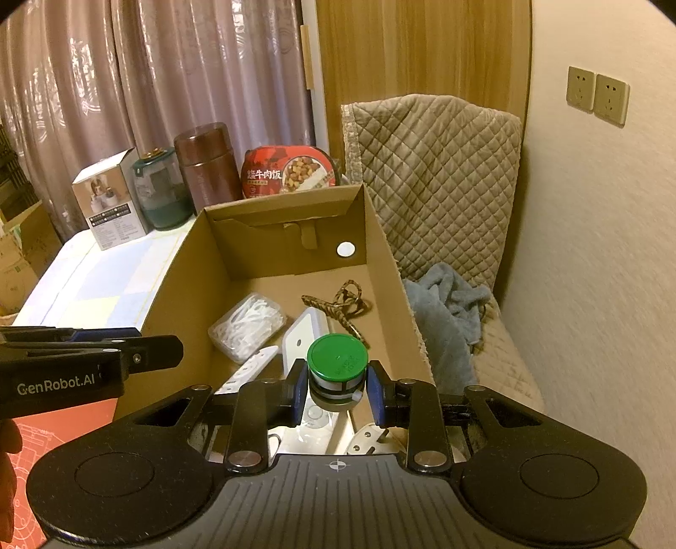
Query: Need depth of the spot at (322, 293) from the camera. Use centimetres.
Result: Its depth is about 42.8 cm.
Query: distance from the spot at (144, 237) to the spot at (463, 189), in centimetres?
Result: Estimated: 72.7 cm.
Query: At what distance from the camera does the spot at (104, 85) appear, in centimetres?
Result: It's roughly 99.0 cm from the lens.
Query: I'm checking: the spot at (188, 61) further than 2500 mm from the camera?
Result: nope
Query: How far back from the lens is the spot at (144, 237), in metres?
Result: The depth is 0.605 m.
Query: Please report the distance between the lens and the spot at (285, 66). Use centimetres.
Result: About 114.8 cm from the camera.
